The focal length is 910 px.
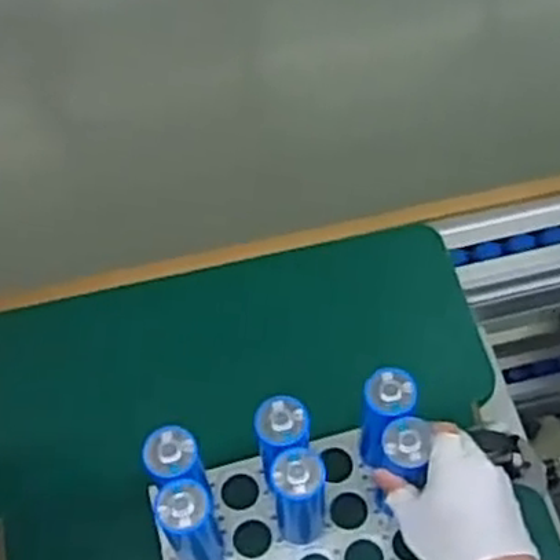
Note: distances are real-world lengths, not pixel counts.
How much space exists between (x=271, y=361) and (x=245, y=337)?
0.126 feet

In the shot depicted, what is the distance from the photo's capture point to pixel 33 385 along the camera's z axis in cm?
90.1

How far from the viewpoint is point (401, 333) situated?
0.92 metres

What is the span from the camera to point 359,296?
95.1 cm

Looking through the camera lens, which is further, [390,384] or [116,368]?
[116,368]

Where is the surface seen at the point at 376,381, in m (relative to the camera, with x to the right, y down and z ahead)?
(0.074, 0.078, 0.692)

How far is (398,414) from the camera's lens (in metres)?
0.68

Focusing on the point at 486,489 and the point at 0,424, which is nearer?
the point at 486,489

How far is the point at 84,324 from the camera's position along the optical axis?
93.8cm

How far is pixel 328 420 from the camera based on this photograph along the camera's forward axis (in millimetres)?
895

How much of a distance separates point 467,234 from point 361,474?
31.2 cm

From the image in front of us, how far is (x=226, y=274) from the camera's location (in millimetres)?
981

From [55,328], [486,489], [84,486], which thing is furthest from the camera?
[55,328]

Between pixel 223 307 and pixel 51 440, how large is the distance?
224 mm

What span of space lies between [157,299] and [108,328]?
61 mm

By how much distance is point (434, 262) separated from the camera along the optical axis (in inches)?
36.64

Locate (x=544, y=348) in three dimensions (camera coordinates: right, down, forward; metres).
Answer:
(0.385, 0.100, 1.307)

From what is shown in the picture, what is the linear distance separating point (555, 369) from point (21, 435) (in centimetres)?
78.8

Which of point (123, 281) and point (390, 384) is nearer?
point (390, 384)

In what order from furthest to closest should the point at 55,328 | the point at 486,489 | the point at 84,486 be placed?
1. the point at 55,328
2. the point at 84,486
3. the point at 486,489

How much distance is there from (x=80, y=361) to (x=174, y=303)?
0.12m

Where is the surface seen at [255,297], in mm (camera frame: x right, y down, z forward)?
(-26, 19, 971)

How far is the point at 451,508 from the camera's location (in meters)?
0.63
